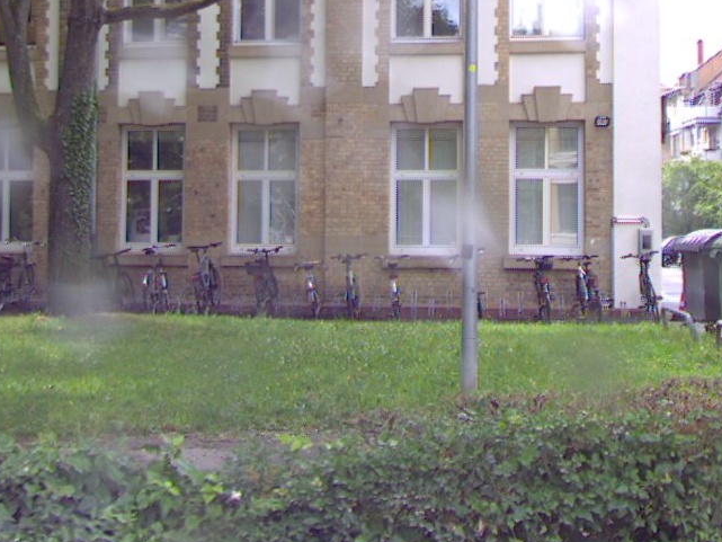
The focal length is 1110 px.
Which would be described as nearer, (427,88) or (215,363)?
(215,363)

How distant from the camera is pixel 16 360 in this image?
31.2 feet

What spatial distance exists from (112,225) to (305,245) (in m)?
3.63

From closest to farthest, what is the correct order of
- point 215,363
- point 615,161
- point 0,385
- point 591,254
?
point 0,385
point 215,363
point 591,254
point 615,161

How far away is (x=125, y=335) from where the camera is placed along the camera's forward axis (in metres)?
11.7

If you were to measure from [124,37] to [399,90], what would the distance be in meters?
5.24

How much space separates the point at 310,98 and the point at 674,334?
29.8 feet

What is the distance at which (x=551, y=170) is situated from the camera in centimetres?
2002

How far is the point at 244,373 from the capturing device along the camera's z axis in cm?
903

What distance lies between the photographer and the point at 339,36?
19.5 meters

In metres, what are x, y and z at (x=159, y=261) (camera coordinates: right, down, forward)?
(-3.63, -0.16, 19.85)

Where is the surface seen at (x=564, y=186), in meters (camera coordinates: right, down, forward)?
(3.65, -1.47, 19.99)

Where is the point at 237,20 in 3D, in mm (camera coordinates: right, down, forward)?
(-2733, -5275, 24011)

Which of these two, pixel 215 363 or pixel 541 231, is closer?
pixel 215 363

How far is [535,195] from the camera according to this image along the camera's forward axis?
19.8 metres

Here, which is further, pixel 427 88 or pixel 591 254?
pixel 427 88

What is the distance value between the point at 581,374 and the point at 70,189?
7.73 meters

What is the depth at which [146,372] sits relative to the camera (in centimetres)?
894

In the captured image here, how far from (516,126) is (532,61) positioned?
123 centimetres

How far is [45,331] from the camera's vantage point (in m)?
12.1

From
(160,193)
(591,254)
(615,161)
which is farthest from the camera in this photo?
(160,193)

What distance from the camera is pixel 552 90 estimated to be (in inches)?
756

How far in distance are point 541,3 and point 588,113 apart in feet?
6.80
